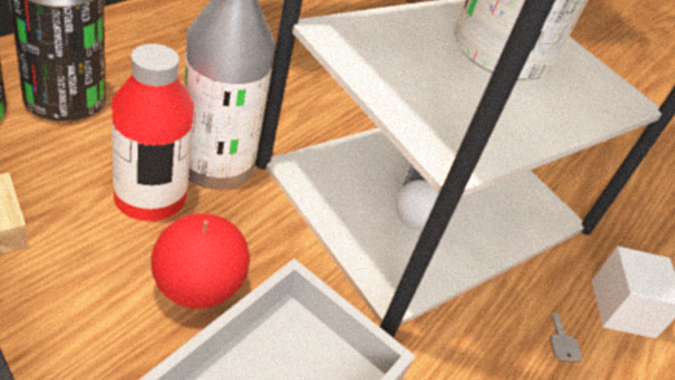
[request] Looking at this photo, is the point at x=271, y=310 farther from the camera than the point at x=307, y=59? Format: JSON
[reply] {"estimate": false}
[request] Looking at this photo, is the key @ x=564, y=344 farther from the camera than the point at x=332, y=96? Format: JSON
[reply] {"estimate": false}
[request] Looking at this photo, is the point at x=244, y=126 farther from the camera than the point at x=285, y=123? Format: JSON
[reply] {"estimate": false}
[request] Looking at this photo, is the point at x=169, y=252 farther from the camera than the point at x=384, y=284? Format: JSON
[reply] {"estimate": false}
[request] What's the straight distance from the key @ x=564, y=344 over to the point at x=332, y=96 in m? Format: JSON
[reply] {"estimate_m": 0.340}
